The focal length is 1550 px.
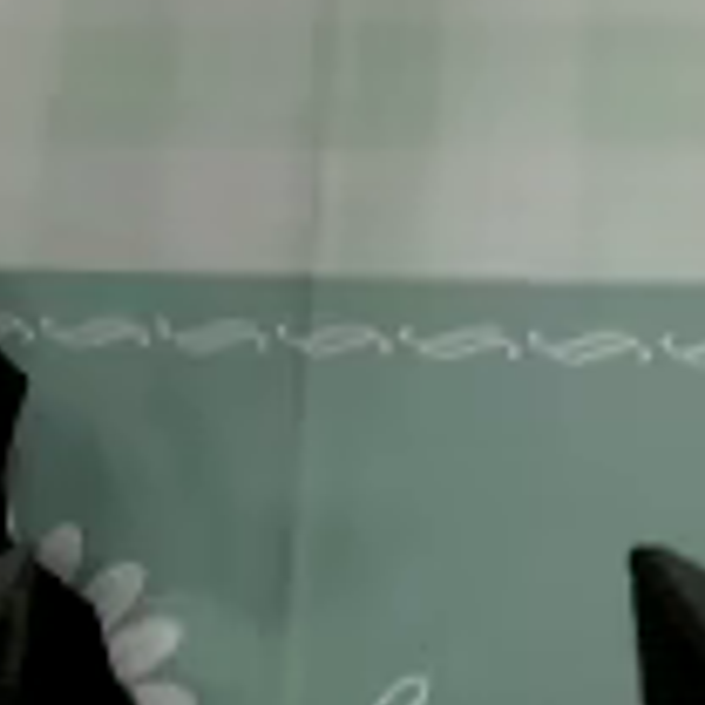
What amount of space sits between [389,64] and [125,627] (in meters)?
0.18

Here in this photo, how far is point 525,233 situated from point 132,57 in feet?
0.43

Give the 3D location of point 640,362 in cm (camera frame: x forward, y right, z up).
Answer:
(42.2, 7.8, -0.3)

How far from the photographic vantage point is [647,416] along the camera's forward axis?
41.9 centimetres

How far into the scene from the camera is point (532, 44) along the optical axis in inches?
17.54

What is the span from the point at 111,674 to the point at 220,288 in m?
0.11

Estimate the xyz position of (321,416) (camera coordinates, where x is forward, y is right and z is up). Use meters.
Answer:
(0.436, -0.009, -0.018)

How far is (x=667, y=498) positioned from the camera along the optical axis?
41.5 centimetres

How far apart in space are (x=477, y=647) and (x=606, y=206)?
125 millimetres

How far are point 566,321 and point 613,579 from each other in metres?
0.07

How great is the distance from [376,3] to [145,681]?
0.675 feet

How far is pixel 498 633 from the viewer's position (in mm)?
419

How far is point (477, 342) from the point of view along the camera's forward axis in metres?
0.43

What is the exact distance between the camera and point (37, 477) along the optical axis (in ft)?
1.47

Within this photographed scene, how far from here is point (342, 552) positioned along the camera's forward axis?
1.406ft

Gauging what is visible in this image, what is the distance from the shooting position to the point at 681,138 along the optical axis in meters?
0.43

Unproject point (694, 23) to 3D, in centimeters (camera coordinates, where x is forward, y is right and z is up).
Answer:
(43.8, 9.7, 9.3)

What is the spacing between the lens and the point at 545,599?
1.369ft
